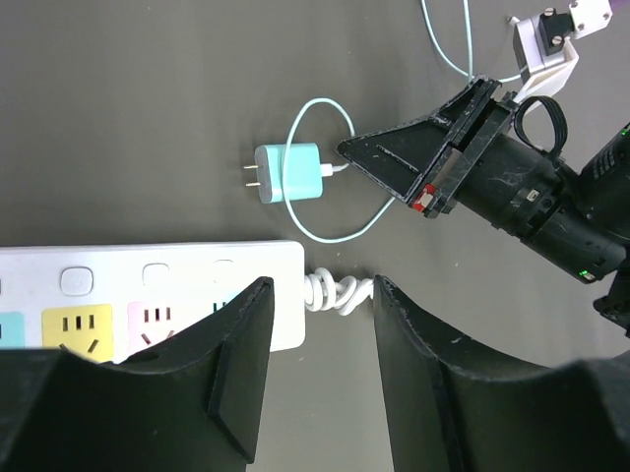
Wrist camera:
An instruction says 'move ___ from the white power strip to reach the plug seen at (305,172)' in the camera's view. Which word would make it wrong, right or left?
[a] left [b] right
[a]
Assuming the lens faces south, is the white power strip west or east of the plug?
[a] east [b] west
[a]
